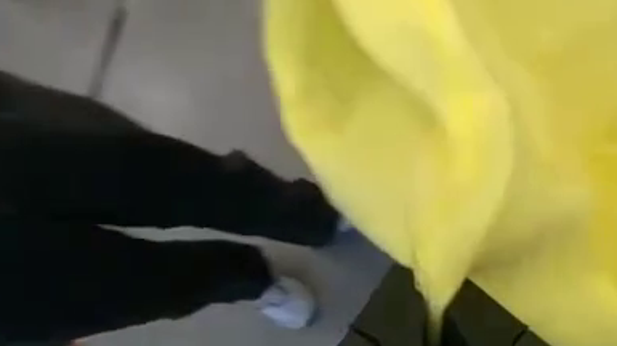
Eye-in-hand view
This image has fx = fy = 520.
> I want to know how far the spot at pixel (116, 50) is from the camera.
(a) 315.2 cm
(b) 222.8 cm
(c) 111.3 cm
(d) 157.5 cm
(b)
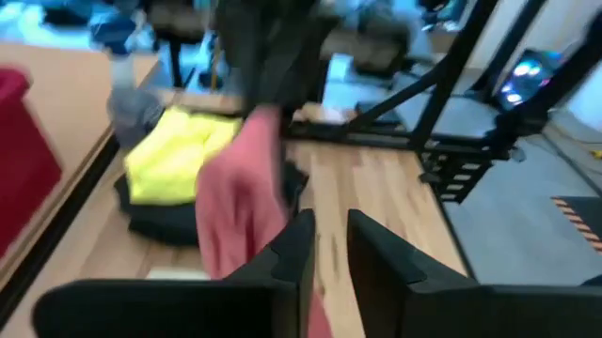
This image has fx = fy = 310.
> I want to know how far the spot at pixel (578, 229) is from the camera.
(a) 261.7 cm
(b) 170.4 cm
(b)
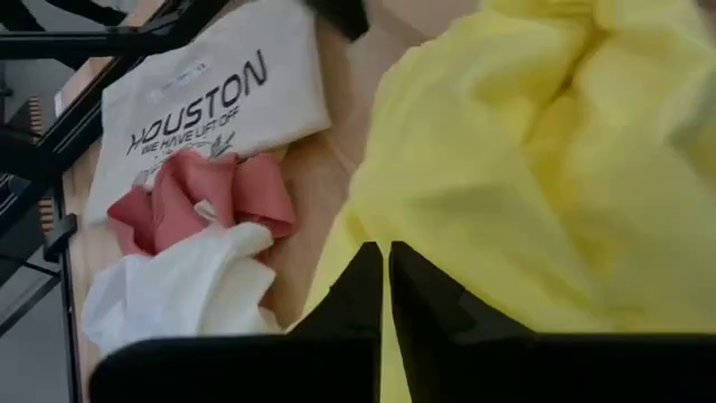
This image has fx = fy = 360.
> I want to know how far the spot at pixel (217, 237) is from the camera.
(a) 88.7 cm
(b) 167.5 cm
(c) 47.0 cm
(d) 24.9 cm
(d)
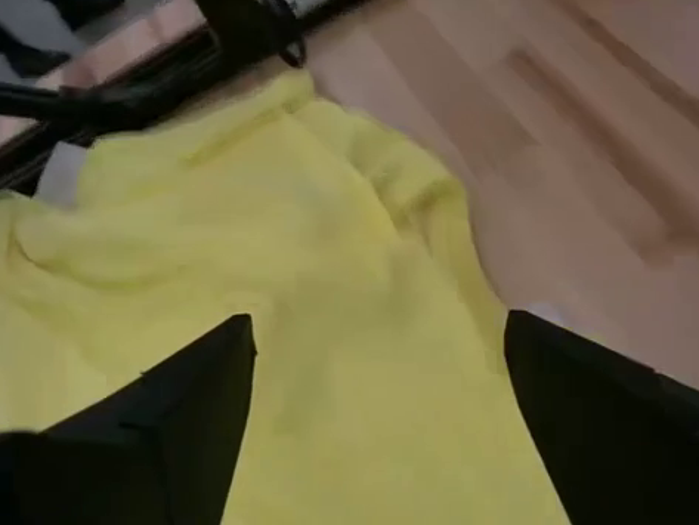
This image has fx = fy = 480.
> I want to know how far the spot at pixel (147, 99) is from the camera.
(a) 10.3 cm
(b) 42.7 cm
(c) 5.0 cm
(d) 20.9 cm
(b)
